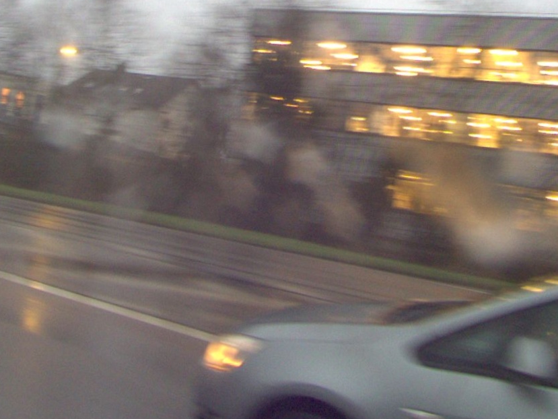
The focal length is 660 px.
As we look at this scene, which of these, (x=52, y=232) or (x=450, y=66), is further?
(x=450, y=66)

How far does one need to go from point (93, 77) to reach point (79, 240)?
64.6 feet

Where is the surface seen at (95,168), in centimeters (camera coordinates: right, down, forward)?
(-883, -194, 3164)

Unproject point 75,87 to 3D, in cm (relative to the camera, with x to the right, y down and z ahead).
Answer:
(-867, -496, 2772)

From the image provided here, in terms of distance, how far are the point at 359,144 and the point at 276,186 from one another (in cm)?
321

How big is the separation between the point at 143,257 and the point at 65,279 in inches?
123

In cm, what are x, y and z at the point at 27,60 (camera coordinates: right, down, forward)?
(-1128, -644, 2922)

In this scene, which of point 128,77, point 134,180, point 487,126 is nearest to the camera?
point 487,126

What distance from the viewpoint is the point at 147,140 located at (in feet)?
89.5

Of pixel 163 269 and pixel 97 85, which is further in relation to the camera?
pixel 97 85

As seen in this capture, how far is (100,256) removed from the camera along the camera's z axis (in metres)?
10.6

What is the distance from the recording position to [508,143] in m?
24.2

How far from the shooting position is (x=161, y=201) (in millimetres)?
24985

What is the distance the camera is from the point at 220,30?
893 inches

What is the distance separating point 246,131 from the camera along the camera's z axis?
22.1 m

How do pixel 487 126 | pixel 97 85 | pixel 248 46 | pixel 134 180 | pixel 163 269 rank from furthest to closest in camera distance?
pixel 97 85 > pixel 134 180 > pixel 487 126 > pixel 248 46 > pixel 163 269

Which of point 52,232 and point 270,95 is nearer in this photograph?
point 52,232

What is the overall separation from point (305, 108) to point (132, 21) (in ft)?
25.3

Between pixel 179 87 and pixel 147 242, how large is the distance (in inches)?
521

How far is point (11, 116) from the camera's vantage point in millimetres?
28972

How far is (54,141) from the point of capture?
28038mm

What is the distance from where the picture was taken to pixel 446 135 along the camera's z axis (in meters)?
21.8

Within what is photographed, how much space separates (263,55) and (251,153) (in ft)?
10.1
